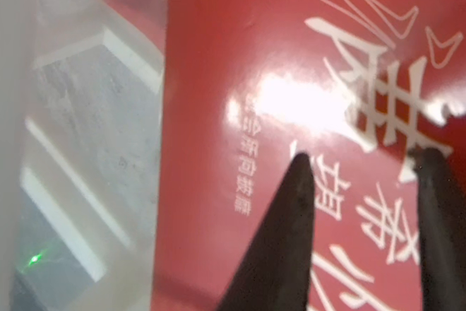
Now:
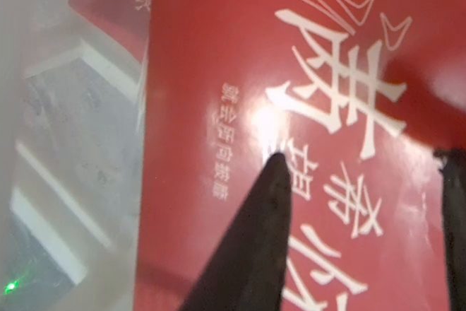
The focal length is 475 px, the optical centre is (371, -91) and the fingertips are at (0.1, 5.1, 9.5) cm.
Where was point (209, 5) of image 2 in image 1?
[233, 11]
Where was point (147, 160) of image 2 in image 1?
[164, 174]
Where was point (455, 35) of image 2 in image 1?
out of view
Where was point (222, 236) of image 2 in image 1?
[245, 251]
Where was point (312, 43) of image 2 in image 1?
[346, 55]
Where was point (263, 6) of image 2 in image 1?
[292, 12]
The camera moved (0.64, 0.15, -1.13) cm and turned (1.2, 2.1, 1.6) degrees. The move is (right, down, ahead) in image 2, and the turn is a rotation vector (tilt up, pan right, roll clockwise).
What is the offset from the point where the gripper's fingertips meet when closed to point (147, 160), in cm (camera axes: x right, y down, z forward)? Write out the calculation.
In image 1: (164, 174)
Lens distortion: small
Without the rotation = (164, 174) rotated by (-1.2, -2.1, -1.6) degrees = (148, 198)
Disparity in y = 198 − 160 = 38 px
Pixels from centre = 198 − (-91) = 289 px
Depth = (focal length × move down − pixels from centre × move ahead) / disparity = (475 × 0.15 − 289 × (-1.13)) / 38 = (71.25 − (-326.57)) / 38 = 397.82 / 38 = 10.5 cm
Right of the camera ≈ -4.9 cm
Down from the camera ≈ 5.2 cm
From the fingertips = (right, down, depth) − fingertips = (-4.9, 5.2, 10.5) − (0.1, 5.1, 9.5) = (-5.0, 0.1, 1.0) cm
Between the fingers? no
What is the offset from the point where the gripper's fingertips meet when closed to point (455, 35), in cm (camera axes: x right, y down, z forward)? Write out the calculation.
In image 1: out of view, so can't triangulate
Estimated depth ≈ 8.7 cm
Right of the camera = (x − centre x) × depth / focal length = (455 − 371) × 8.7 / 475 = 1.5 cm
Down from the camera = (y − centre y) × depth / focal length = (35 − (-91)) × 8.7 / 475 = 2.3 cm
From the fingertips = (right, down, depth) − fingertips = (1.5, 2.3, 8.7) − (0.1, 5.1, 9.5) = (1.4, -2.8, -0.8) cm
Between the fingers? no
